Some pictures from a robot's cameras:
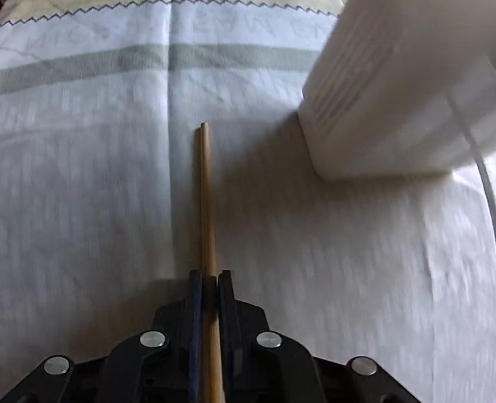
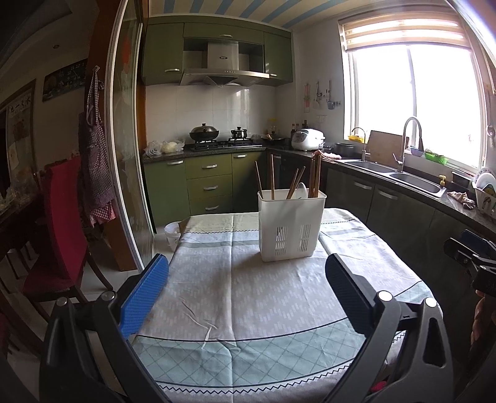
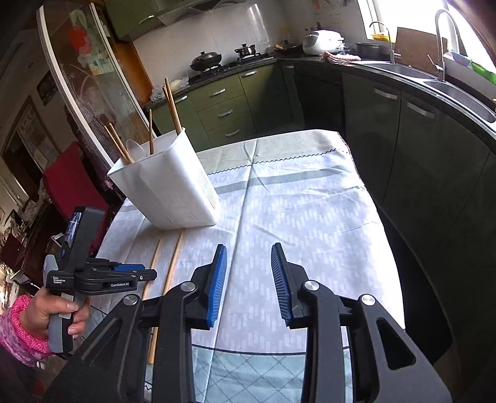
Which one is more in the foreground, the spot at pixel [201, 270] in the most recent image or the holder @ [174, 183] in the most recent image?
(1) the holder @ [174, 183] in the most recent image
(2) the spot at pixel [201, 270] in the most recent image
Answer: (2) the spot at pixel [201, 270] in the most recent image
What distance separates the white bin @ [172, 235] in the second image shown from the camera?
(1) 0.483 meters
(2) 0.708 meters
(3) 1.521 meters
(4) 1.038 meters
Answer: (3) 1.521 meters
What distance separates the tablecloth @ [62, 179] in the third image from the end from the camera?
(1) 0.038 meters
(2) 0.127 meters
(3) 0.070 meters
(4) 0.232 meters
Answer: (2) 0.127 meters
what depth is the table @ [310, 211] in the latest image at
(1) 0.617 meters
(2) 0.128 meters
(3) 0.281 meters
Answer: (3) 0.281 meters
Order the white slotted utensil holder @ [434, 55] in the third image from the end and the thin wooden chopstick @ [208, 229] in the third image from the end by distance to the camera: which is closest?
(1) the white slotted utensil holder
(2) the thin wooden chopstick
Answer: (1) the white slotted utensil holder
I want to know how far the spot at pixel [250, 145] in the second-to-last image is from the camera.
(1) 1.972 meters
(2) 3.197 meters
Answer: (1) 1.972 meters
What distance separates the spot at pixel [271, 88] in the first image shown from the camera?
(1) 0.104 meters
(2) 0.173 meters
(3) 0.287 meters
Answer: (2) 0.173 meters
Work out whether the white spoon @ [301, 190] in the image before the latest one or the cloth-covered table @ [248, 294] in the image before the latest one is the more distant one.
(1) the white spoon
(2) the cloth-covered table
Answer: (1) the white spoon
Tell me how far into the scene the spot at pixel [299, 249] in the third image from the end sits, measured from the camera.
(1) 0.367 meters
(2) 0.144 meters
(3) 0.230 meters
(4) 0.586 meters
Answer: (2) 0.144 meters
